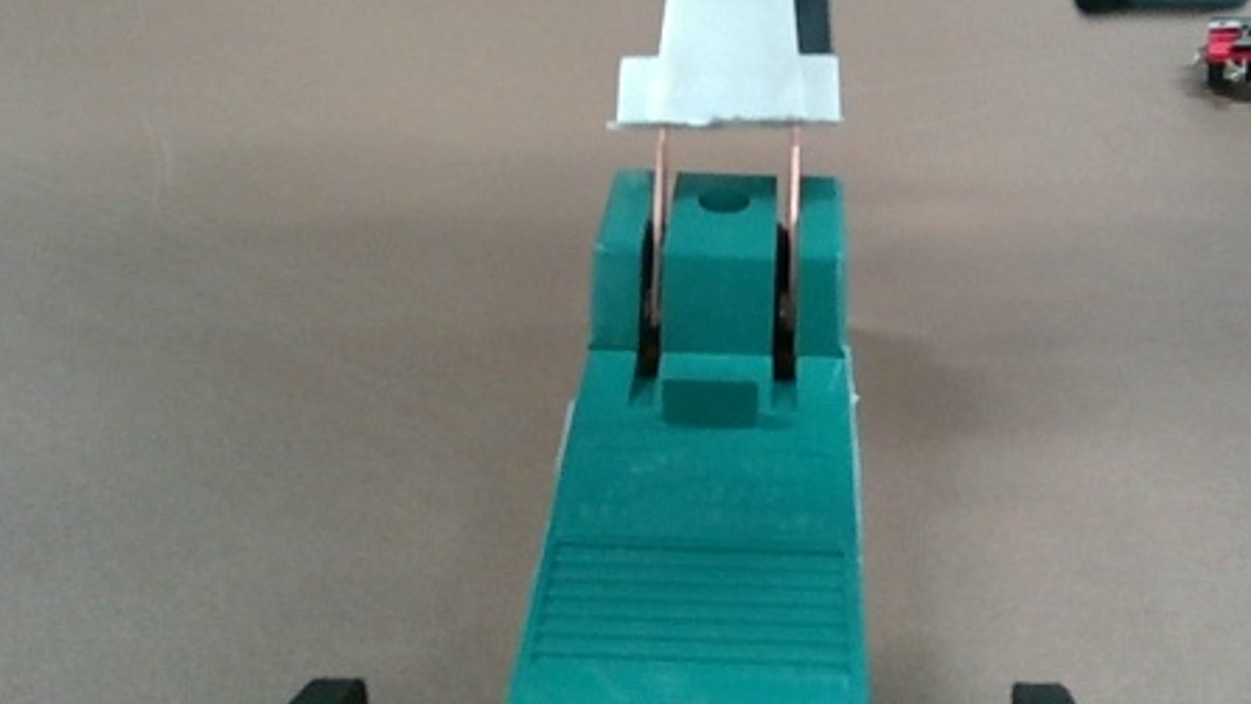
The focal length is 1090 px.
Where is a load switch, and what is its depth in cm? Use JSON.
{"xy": [699, 523], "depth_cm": 14.8}
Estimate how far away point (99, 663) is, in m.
0.163
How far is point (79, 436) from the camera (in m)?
0.203
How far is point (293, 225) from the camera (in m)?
0.266
